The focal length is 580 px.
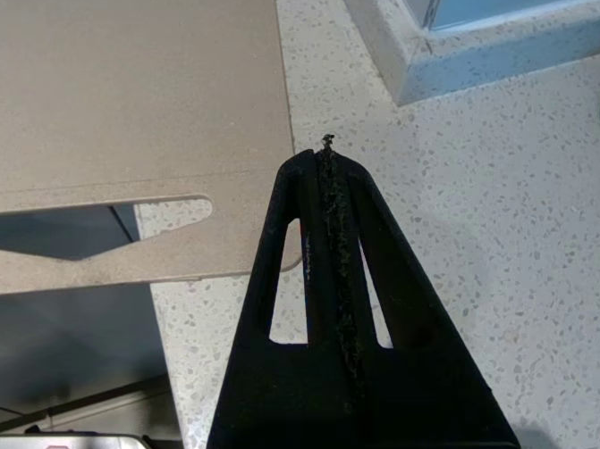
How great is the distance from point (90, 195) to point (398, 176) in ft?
0.58

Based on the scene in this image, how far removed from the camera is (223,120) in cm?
34.2

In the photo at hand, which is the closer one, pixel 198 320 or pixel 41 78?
pixel 198 320

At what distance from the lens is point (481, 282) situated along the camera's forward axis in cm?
30.8

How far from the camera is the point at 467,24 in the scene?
326 mm

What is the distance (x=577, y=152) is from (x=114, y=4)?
30.9 centimetres

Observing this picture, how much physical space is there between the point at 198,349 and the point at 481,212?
17.0 cm

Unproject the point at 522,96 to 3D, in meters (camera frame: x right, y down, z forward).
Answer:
(0.136, -0.079, 0.360)

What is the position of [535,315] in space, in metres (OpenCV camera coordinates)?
(0.117, 0.046, 0.300)

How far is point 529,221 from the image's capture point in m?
0.32

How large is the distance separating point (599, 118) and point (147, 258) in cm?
27.9

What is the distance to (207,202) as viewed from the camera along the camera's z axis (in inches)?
12.76

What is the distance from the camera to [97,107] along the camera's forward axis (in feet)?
1.13

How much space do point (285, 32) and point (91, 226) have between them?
0.17m

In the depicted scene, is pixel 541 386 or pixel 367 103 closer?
pixel 541 386

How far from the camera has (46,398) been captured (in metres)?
0.87

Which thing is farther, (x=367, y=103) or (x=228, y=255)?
(x=367, y=103)

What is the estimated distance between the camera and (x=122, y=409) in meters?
1.04

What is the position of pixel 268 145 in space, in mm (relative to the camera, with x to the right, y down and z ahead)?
(-19, -47, 336)

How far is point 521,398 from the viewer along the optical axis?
28.3 cm
